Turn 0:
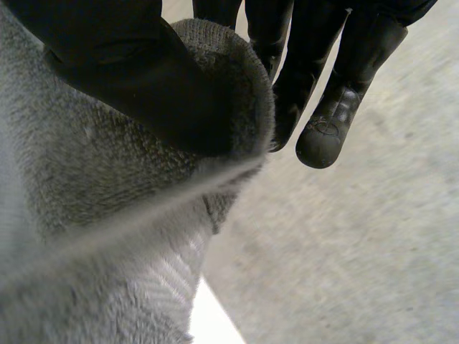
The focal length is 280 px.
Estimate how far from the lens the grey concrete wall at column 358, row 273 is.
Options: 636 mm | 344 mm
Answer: 636 mm
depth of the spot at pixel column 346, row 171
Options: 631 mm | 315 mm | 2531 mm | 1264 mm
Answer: 631 mm
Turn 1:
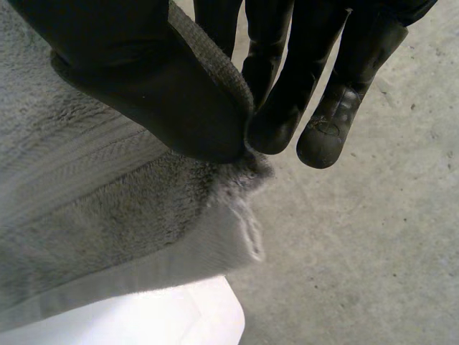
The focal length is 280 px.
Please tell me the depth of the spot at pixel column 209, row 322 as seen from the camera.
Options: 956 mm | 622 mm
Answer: 622 mm
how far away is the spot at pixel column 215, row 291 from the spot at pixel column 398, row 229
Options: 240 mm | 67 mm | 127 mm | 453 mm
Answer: 453 mm
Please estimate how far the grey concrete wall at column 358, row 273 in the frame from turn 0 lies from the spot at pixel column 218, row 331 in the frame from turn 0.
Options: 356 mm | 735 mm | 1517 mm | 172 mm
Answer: 356 mm
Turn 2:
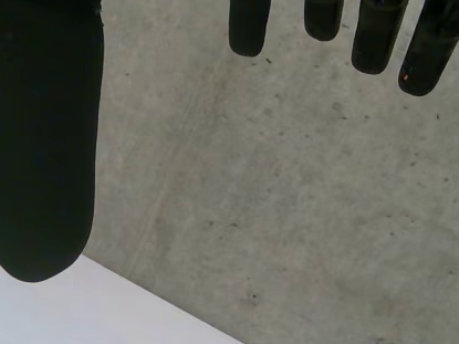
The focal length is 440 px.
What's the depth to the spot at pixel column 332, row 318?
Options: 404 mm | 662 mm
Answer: 662 mm
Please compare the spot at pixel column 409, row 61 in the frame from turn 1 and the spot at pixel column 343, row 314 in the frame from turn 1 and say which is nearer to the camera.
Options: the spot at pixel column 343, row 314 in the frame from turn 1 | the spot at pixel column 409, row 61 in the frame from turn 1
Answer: the spot at pixel column 409, row 61 in the frame from turn 1
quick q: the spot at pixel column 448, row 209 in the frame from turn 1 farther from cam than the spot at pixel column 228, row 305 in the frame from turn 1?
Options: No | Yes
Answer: No
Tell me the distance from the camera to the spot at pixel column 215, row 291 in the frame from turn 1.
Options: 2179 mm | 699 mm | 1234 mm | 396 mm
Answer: 699 mm
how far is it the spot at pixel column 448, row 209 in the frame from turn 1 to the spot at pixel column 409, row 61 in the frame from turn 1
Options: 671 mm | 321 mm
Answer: 321 mm
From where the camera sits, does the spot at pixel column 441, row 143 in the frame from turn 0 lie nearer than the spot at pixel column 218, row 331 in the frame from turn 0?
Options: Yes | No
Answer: Yes
